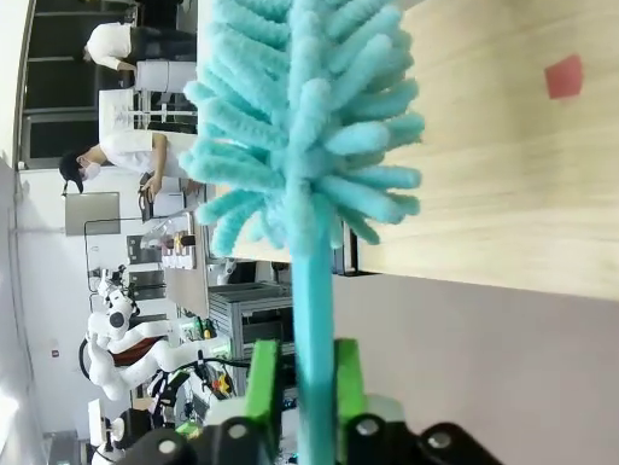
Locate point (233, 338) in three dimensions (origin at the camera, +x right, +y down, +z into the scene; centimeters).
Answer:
(-39.2, 54.7, 218.4)

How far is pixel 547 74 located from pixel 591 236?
8.7cm

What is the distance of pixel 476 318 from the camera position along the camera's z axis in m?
0.667

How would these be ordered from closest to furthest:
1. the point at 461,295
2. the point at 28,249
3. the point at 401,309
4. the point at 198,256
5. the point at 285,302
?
the point at 461,295, the point at 401,309, the point at 198,256, the point at 285,302, the point at 28,249

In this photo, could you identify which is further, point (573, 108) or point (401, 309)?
point (401, 309)

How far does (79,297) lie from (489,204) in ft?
21.006

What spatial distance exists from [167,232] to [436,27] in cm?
253.3

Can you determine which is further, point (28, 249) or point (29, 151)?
point (28, 249)

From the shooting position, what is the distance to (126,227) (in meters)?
6.003

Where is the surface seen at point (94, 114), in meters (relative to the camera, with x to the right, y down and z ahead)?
(-2.732, -1.563, 5.009)

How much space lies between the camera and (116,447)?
590mm

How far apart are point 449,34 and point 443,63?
0.80 inches

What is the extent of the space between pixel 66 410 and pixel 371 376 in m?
6.251

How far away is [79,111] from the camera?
4.895 metres

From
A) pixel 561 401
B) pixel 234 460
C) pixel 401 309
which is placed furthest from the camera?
pixel 401 309

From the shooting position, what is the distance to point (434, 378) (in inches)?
29.54

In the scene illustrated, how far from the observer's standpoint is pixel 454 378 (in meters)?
0.708

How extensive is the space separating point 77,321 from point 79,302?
28.3 centimetres

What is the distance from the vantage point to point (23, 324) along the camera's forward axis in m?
5.120

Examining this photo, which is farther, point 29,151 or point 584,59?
point 29,151

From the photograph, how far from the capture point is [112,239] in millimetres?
5892

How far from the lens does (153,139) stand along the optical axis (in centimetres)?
214.0

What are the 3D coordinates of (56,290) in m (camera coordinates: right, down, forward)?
(-3.583, 0.775, 5.417)
